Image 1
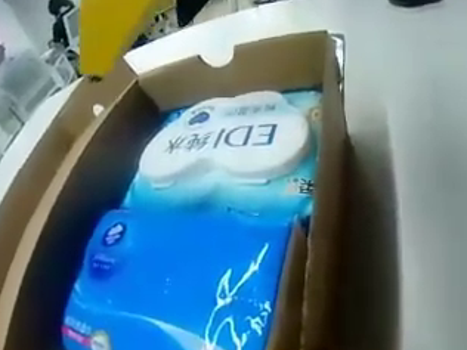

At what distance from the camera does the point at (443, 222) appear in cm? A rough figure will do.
16

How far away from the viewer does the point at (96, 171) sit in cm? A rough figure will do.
20

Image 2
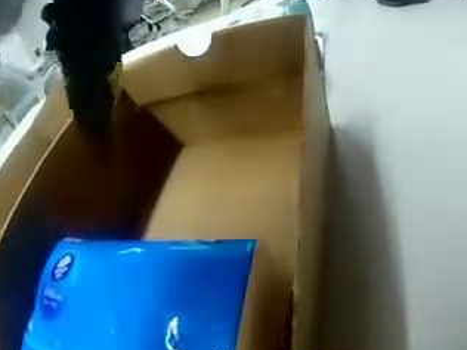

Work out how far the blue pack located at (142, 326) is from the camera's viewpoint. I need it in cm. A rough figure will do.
11

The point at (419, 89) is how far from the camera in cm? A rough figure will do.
23

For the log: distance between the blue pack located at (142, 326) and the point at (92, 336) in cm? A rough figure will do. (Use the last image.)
3

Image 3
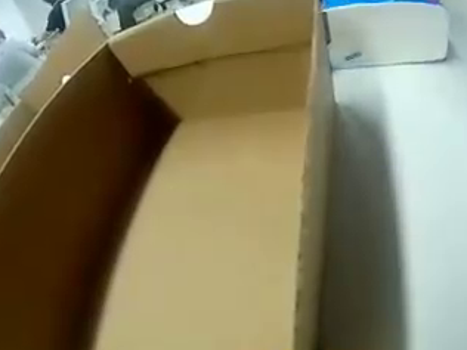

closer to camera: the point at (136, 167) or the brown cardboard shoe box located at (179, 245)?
brown cardboard shoe box located at (179, 245)

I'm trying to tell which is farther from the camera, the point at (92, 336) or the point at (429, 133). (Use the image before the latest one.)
point at (429, 133)

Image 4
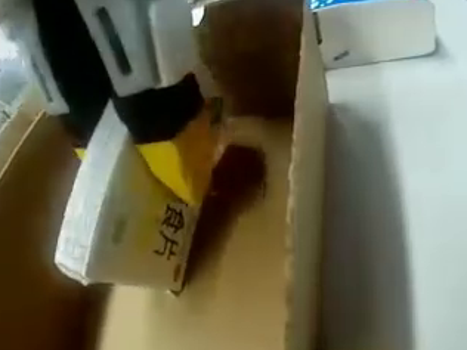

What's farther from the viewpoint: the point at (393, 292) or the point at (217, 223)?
point at (217, 223)

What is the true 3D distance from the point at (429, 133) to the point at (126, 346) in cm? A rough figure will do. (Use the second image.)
22

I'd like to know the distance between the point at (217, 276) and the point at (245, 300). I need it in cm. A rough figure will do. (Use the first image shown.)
2

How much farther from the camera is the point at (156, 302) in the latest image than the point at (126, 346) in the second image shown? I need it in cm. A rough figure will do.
6

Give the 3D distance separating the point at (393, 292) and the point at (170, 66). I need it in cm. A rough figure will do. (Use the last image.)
13

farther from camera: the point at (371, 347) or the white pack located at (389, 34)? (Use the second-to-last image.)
white pack located at (389, 34)

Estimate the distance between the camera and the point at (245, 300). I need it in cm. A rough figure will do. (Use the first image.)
12

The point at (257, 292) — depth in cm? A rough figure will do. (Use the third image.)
14

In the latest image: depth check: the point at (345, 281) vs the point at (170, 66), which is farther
point at (345, 281)

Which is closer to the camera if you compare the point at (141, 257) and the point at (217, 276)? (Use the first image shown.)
point at (217, 276)

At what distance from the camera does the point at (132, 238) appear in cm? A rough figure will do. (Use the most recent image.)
13

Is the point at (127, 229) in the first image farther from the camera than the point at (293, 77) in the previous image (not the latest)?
No.

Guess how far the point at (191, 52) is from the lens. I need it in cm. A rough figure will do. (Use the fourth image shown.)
11

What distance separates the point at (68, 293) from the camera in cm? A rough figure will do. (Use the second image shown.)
14

